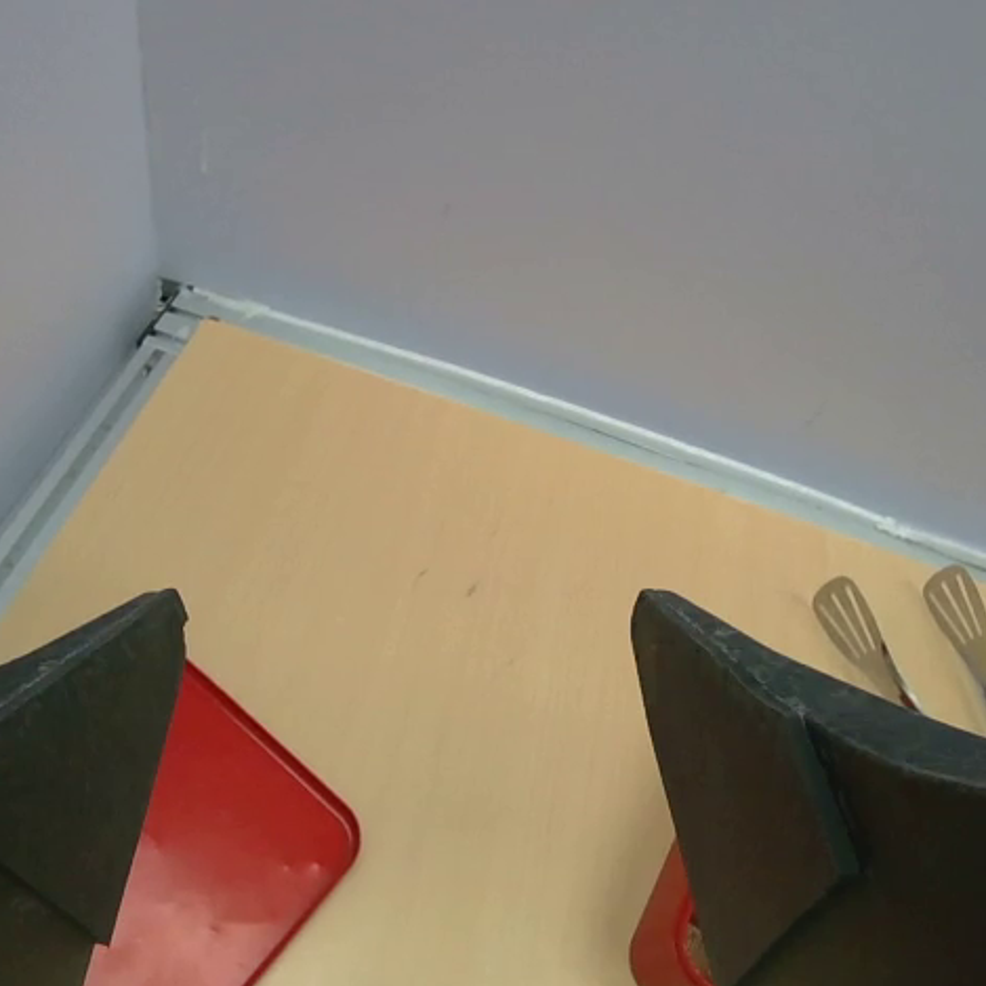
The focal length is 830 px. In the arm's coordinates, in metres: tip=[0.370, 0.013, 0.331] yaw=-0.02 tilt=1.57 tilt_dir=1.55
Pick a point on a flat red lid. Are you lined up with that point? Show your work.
Flat red lid: pixel (215, 863)
Spot straight below the gripper: (289, 959)
Error right in the picture: about -0.042 m
Error up in the picture: about 0.041 m
Picture right, in the arm's axes = (cos(yaw), sin(yaw)) = (cos(-0.02), sin(-0.02)) = (1.000, -0.020)
Picture up, in the arm's axes = (-sin(yaw), cos(yaw)) = (0.020, 1.000)
Move = error right * picture right + error up * picture up = -0.042 * (1.000, -0.020) + 0.041 * (0.020, 1.000) = (-0.041, 0.042) m
Goal = tip + move = (0.370, 0.013) + (-0.041, 0.042) = (0.329, 0.055) m
Distance to move = sqrt((-0.041)^2 + 0.042^2) = 0.059 m
Lined up (within 0.02 m)? 0.059 >= 0.02, so no
